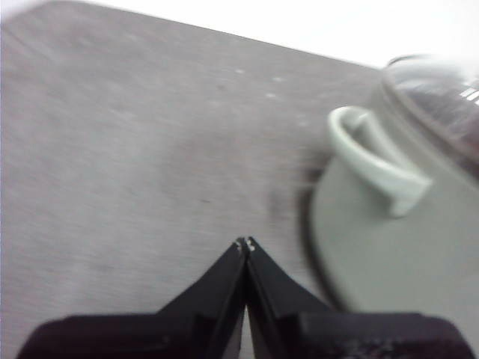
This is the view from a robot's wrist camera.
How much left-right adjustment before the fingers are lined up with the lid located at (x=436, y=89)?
It's 16.4 cm right.

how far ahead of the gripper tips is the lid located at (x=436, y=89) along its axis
The lid located at (x=436, y=89): 18.6 cm.

